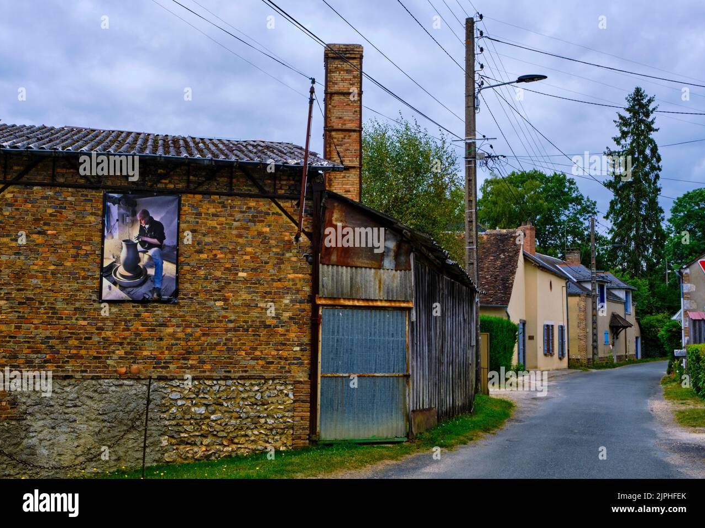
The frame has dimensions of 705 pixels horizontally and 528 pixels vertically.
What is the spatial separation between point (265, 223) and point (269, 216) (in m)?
0.15

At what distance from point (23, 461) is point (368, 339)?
248 inches

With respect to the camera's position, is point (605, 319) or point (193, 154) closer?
point (193, 154)

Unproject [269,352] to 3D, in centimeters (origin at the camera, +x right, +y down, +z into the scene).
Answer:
(-152, 161, 1222)

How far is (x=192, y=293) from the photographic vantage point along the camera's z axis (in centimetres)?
1206

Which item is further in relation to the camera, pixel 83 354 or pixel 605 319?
pixel 605 319

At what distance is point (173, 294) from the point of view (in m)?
12.0

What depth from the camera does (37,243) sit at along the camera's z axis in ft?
38.3

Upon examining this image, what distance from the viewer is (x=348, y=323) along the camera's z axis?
41.5 feet

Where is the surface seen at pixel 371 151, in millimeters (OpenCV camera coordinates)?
(893, -5368, 31685)

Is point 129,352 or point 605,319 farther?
point 605,319

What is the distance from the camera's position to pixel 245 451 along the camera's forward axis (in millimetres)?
11873

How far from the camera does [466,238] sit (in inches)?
685

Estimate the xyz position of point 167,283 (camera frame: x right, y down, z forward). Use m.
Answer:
(-3.32, 0.35, 11.98)

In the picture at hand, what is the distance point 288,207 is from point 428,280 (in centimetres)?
367

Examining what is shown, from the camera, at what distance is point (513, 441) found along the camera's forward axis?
43.8ft

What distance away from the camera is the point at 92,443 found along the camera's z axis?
1143cm

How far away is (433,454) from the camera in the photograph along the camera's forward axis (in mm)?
11840

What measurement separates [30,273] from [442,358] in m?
8.77

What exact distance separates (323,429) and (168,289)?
379 centimetres

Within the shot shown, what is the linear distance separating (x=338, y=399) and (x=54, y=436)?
4930 mm
